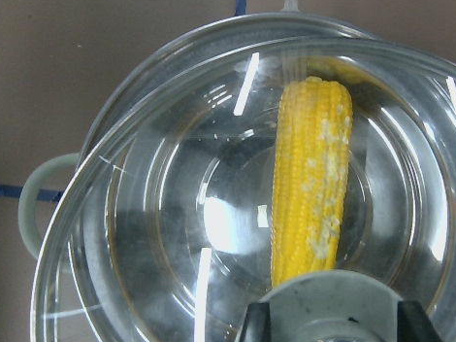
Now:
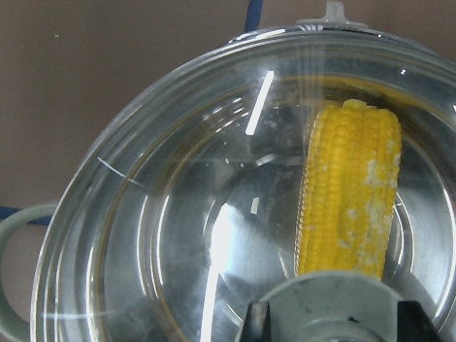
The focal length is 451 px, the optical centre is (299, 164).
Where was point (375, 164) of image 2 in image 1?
[328, 123]
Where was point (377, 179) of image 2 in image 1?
[331, 136]
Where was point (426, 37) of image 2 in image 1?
[380, 36]
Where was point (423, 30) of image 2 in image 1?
[378, 30]
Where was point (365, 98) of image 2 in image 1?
[317, 70]
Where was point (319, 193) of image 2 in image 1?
[285, 149]
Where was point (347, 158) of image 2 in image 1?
[306, 119]
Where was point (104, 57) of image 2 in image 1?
[116, 61]
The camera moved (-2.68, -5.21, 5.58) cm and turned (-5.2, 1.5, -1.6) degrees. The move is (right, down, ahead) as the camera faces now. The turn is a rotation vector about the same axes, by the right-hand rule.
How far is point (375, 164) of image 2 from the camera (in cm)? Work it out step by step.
Match in image 1: (328, 123)
Lens distortion: small
With the camera's turn undone = (328, 123) rotated by (5.2, -1.5, 1.6) degrees = (318, 82)
Parallax in y = 82 - 164 = -82 px
Pixels from centre = 82 - 164 = -82 px
Depth = (focal length · move down - pixels from centre · move ahead) / parallax = (451 · (-5.21) - (-82) · 5.58) / (-82) = (-2349.71 - (-457.56)) / (-82) = -1892.15 / (-82) = 23.1 cm
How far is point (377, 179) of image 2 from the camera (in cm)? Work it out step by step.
Match in image 1: (331, 136)
Lens distortion: small
With the camera's turn undone = (331, 136) rotated by (5.2, -1.5, 1.6) degrees = (321, 95)
Parallax in y = 95 - 179 = -84 px
Pixels from centre = 95 - 164 = -69 px
Depth = (focal length · move down - pixels from centre · move ahead) / parallax = (451 · (-5.21) - (-69) · 5.58) / (-84) = (-2349.71 - (-385.02)) / (-84) = -1964.69 / (-84) = 23.4 cm
